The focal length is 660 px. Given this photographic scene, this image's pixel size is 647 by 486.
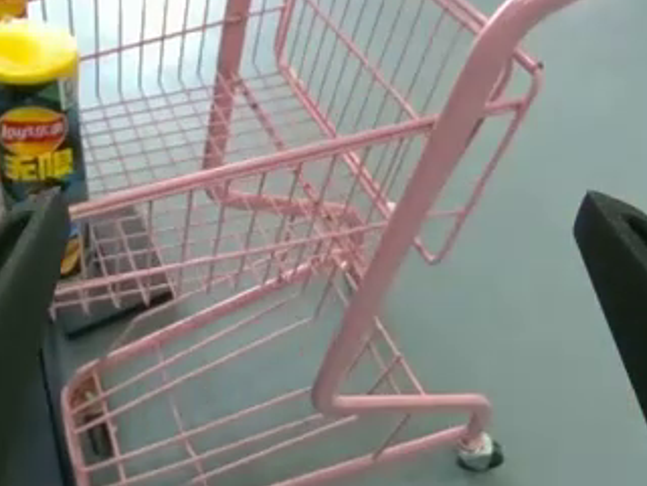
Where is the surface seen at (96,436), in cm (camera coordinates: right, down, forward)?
(-36.5, 31.0, 104.1)

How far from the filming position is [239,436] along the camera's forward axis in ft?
3.69

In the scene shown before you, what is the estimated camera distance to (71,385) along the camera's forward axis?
101.7 cm

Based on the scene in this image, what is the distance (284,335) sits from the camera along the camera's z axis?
1240mm

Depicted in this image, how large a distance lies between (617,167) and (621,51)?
51.4 cm

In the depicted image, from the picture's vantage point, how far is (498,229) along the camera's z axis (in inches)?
58.68

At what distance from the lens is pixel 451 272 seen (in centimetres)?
140.0

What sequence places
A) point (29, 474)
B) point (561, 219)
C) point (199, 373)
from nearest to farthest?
point (29, 474), point (199, 373), point (561, 219)

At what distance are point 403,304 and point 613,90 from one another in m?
0.97

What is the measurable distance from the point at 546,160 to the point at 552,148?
1.99 inches

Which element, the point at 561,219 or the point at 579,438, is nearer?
the point at 579,438

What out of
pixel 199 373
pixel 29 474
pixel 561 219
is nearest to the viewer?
pixel 29 474

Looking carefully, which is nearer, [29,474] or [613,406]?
[29,474]

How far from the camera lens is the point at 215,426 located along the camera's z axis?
3.682 feet

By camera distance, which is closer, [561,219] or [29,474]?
[29,474]

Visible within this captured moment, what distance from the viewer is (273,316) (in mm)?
1281

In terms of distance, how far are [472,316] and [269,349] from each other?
0.41 metres

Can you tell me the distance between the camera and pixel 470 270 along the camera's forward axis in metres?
1.42

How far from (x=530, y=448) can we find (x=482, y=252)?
1.403ft

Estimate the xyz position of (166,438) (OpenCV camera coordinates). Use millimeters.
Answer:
(-263, 328, 1100)

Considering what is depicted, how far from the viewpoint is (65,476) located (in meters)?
0.94

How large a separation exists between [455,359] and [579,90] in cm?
95.1

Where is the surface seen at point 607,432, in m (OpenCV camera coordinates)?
(0.499, 0.334, 1.218)
